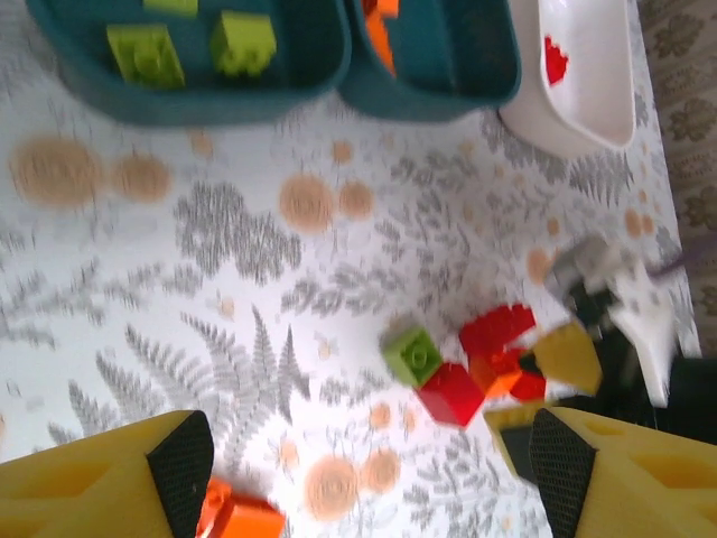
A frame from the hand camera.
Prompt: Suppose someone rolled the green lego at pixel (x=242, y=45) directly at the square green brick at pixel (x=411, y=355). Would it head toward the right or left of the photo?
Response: right

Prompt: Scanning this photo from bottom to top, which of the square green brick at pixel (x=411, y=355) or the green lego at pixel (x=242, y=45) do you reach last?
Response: the green lego

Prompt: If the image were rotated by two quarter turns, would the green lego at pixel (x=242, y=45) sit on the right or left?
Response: right

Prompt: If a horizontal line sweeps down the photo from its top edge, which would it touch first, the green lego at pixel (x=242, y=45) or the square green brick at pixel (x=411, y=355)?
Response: the green lego

